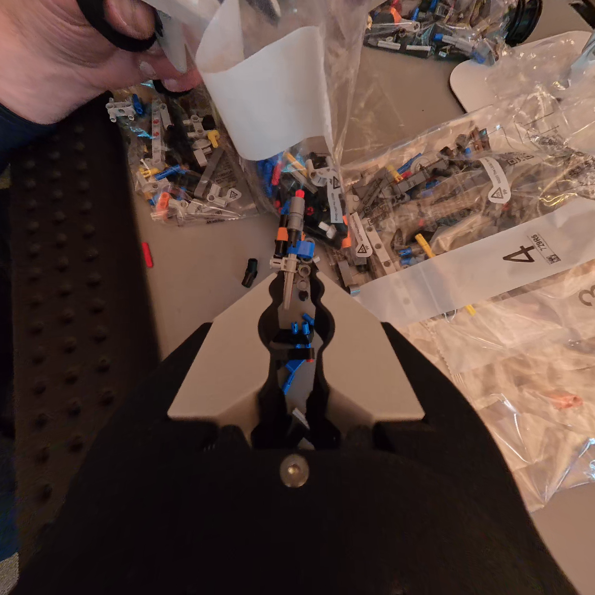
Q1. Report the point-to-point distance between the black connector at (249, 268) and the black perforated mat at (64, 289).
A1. Around 0.141 m

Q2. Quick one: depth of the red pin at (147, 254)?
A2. Around 0.213 m

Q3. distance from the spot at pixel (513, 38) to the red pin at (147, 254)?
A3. Around 0.413 m

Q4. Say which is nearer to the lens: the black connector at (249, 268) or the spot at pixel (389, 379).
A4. The spot at pixel (389, 379)

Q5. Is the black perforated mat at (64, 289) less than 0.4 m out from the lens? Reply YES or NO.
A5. YES

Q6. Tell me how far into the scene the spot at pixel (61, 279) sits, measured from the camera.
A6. Around 0.192 m

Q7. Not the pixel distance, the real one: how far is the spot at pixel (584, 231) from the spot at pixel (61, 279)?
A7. Around 0.371 m

